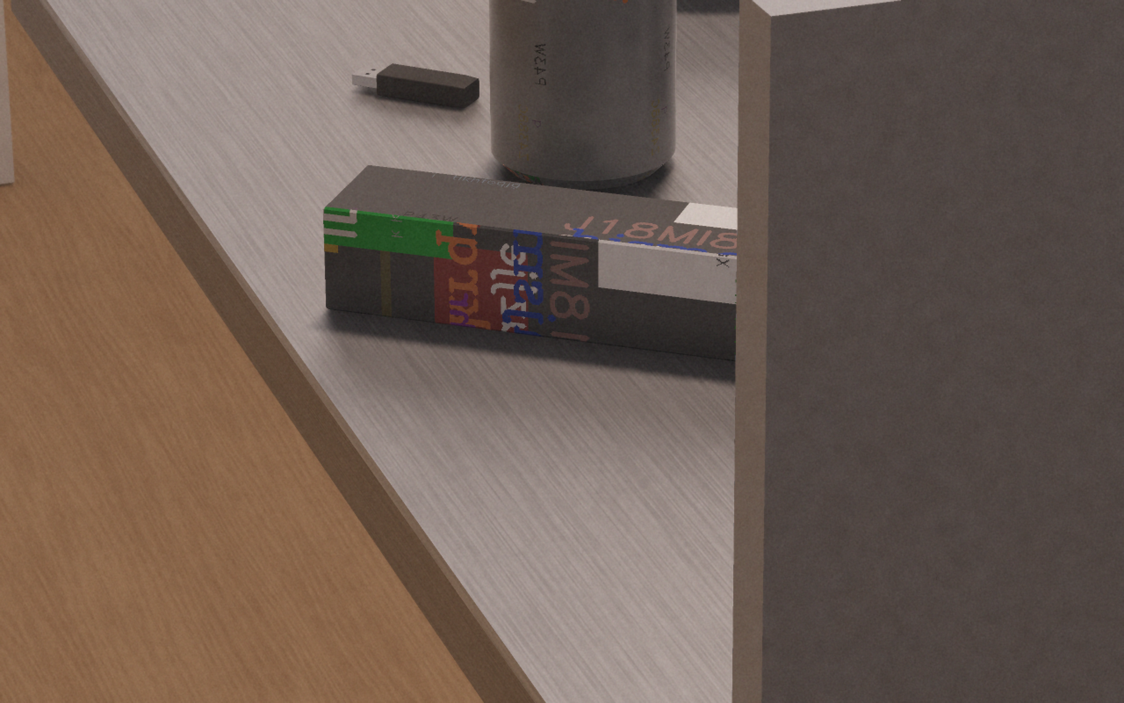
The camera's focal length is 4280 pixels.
Q: Tell me the distance from the viewpoint to the box near (534, 261). [m]
A: 1.51m
Q: Tell me the distance from the viewpoint to the plug near (420, 84). [m]
A: 1.74m
Q: Tell me the distance from the viewpoint to the spot at (11, 494). [m]
A: 3.15m
Q: Tell me the distance from the viewpoint to the spot at (523, 149). [m]
A: 1.65m
Q: Tell me the distance from the viewpoint to the spot at (817, 518). [m]
A: 1.04m
Q: Tell me the distance from the viewpoint to the spot at (512, 206). [m]
A: 1.53m
Q: Could you work out the distance between the box near (534, 261) and the spot at (817, 518) in m?
A: 0.49m
